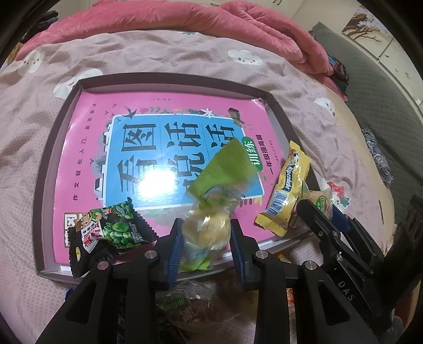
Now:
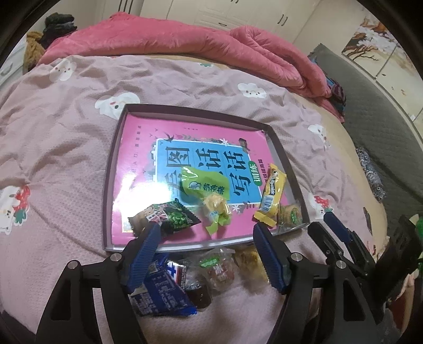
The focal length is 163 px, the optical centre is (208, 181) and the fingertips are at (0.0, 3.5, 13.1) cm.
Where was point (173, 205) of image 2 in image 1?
[120, 210]
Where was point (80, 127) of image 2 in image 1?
[30, 118]
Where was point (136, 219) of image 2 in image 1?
[72, 232]
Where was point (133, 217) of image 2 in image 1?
[72, 229]
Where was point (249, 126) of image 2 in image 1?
[242, 93]
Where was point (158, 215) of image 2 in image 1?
[92, 228]
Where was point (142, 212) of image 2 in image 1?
[80, 221]
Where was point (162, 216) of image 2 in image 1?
[94, 231]
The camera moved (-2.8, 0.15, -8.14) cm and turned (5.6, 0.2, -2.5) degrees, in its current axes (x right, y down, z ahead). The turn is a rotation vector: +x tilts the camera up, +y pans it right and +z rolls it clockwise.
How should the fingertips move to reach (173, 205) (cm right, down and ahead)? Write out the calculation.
Same point in image 1: (120, 210)
Lens distortion: too large to triangulate
Estimated depth ≈ 19.1 cm
Right of the camera = (x - centre x) · depth / focal length = (173 - 208) · 19.1 / 163 = -4.1 cm
Down from the camera = (y - centre y) · depth / focal length = (205 - 181) · 19.1 / 163 = 2.8 cm
Offset = (right, down, depth) - fingertips = (-4.1, 2.8, 19.1) - (0.0, 3.5, 13.1) = (-4.1, -0.7, 6.0) cm
Would the fingertips close on that exact spot? no
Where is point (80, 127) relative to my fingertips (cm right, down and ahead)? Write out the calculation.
Same point in image 1: (30, 118)
Lens distortion: too large to triangulate
Estimated depth ≈ 19.3 cm
Right of the camera ≈ -20.7 cm
Down from the camera ≈ -8.6 cm
Offset = (right, down, depth) - fingertips = (-20.7, -8.6, 19.3) - (0.0, 3.5, 13.1) = (-20.7, -12.1, 6.2) cm
Would the fingertips close on that exact spot? no
